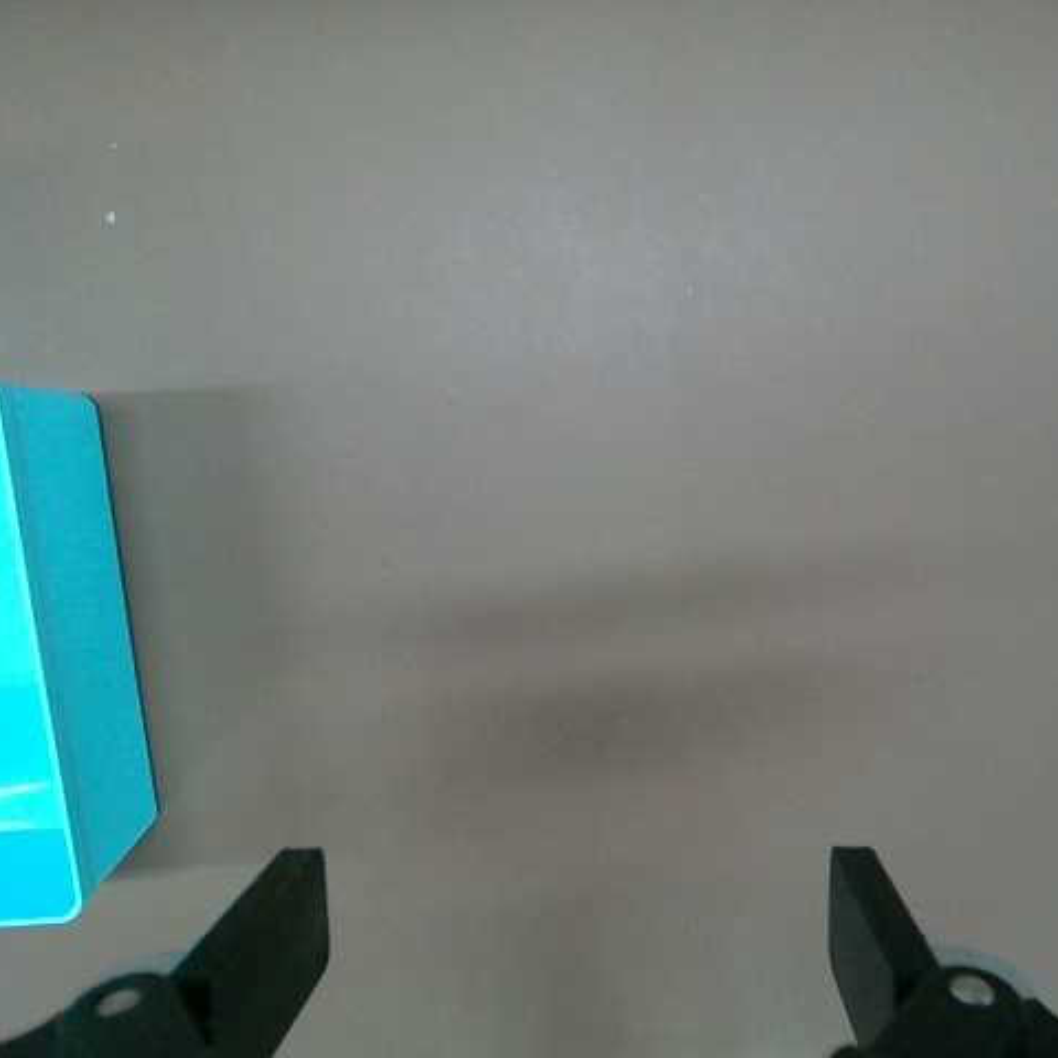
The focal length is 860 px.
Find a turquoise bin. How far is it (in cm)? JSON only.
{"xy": [18, 794], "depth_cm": 59.6}
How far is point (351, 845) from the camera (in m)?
0.604
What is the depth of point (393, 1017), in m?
0.627
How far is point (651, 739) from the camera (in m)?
0.593
